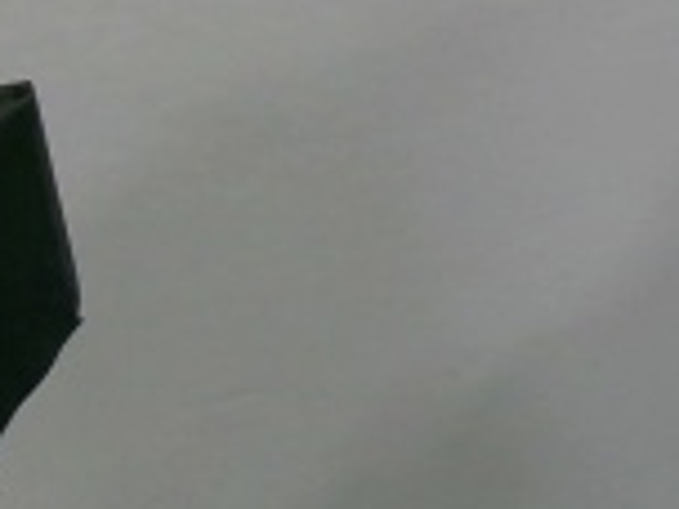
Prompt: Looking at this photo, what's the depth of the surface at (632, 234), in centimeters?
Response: Approximately 16.3 centimeters

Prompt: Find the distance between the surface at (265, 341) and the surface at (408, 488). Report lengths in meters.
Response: Approximately 0.034 meters

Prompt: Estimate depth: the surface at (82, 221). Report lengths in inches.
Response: Approximately 7.1 inches

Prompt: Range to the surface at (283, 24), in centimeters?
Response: Approximately 19.4 centimeters

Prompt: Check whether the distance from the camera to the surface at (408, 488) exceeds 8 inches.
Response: No

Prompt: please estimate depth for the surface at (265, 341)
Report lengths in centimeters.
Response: Approximately 16.5 centimeters

